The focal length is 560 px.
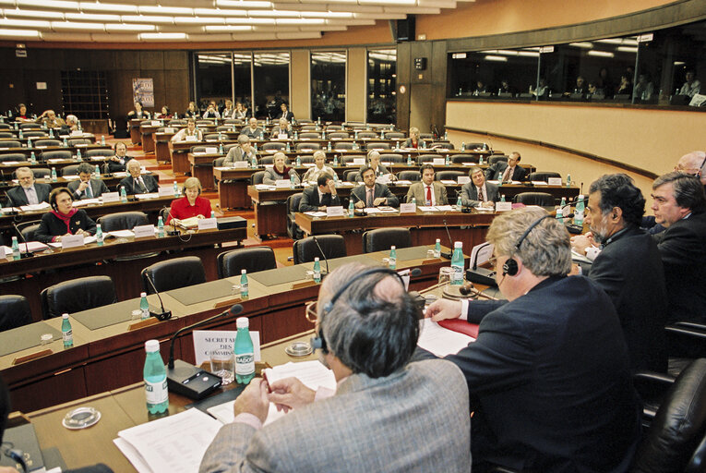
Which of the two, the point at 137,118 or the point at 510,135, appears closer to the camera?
the point at 510,135

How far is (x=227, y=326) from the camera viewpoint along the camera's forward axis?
3646mm

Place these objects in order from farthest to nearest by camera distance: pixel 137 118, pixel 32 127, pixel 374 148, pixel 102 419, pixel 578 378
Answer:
pixel 137 118
pixel 32 127
pixel 374 148
pixel 102 419
pixel 578 378

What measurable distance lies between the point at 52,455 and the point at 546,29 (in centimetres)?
1141

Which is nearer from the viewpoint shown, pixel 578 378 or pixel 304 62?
pixel 578 378

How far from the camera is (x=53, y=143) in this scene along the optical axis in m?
11.0

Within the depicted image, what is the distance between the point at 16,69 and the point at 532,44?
1775cm

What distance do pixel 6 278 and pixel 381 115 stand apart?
546 inches

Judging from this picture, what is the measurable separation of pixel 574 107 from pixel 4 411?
10416 mm

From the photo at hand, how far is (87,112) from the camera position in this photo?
20922mm

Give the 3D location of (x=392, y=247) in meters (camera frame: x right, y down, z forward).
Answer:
(0.30, 0.08, 4.19)

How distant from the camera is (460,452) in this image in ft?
4.28

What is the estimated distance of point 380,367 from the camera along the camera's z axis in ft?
4.08

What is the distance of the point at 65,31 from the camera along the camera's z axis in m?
17.3

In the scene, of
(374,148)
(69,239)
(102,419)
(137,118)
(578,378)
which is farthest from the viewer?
(137,118)

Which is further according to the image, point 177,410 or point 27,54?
point 27,54

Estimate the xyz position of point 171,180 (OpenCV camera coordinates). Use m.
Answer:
(-3.71, -1.14, 11.43)

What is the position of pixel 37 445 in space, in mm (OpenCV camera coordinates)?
(-1055, 699, 1870)

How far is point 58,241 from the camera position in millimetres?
5133

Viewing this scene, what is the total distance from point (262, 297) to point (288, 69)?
1682 cm

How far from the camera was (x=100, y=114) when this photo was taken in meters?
21.0

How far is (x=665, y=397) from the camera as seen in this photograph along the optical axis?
5.70 feet

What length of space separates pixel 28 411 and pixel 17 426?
0.91 meters
